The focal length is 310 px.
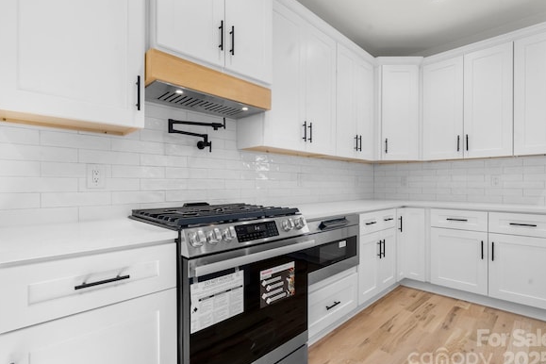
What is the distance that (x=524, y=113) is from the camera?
2.87 meters

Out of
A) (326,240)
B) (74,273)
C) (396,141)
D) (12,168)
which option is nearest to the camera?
(74,273)

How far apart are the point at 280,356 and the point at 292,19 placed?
2.32 m

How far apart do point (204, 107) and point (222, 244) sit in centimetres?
106

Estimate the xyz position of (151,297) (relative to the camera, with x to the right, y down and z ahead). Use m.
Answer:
(-0.48, 0.46, 1.21)

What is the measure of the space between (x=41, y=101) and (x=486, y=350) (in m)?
2.92

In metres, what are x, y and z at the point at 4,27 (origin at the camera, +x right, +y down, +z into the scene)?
(-1.00, -0.57, 1.14)

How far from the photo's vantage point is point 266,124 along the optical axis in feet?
7.23

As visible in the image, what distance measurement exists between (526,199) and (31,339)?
392cm

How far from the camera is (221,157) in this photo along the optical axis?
90.1 inches

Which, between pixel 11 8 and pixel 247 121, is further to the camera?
pixel 247 121

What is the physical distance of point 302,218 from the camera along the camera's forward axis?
1.81 m

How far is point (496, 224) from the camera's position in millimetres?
2747

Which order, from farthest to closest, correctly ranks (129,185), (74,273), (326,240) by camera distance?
(326,240), (129,185), (74,273)

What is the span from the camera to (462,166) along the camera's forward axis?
3.45 m

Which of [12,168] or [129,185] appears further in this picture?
[129,185]

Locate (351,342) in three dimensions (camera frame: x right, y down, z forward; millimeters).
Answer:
(561, 1152, 2193)

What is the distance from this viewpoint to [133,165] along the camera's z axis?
6.01 feet

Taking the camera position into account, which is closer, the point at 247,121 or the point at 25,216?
the point at 25,216

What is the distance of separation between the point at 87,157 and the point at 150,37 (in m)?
0.72

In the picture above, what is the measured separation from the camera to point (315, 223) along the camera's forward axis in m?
2.10

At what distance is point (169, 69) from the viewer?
155 centimetres

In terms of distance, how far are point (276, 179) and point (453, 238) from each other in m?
1.84
